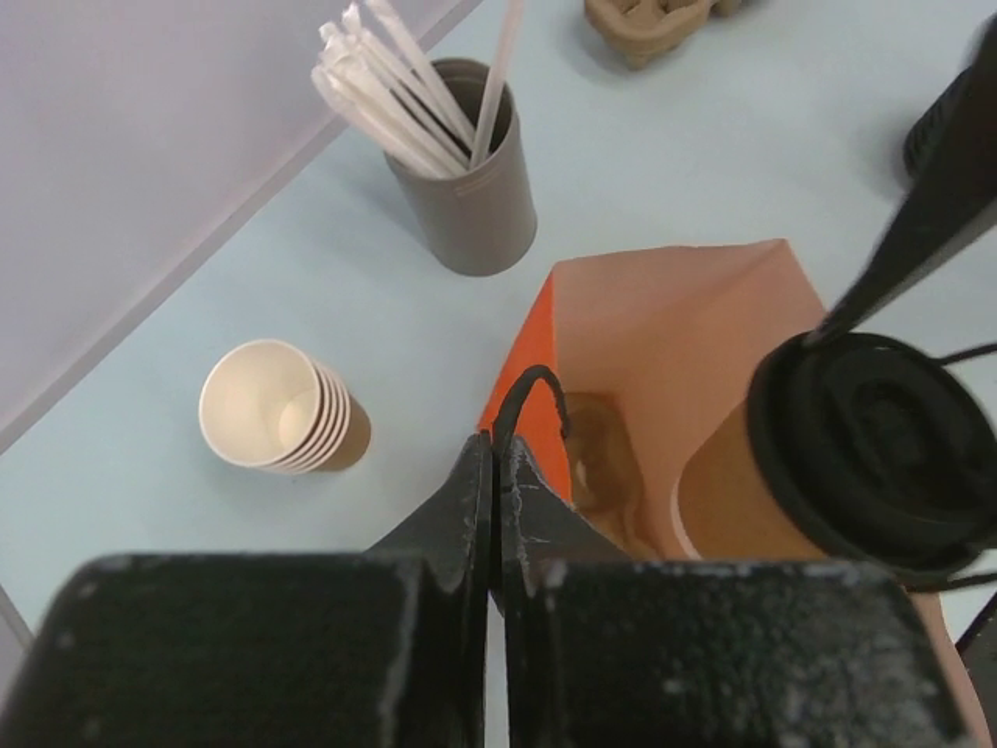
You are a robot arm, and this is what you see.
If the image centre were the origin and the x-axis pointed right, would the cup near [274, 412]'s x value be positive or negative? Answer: negative
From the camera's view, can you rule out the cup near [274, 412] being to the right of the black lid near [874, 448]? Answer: yes
